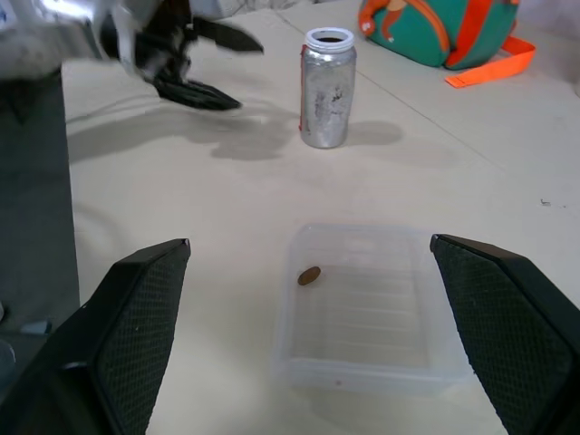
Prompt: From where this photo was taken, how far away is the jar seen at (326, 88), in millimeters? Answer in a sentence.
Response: Relative to the camera, the jar seen at (326, 88) sits at a depth of 333 mm.

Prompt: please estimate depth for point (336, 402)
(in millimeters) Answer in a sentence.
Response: Point (336, 402) has a depth from the camera of 202 mm.

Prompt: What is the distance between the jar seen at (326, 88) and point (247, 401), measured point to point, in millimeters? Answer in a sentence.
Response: The distance of the jar seen at (326, 88) from point (247, 401) is about 268 mm.

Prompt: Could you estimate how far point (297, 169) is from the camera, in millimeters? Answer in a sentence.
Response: From where the picture was taken, point (297, 169) is about 352 mm away.

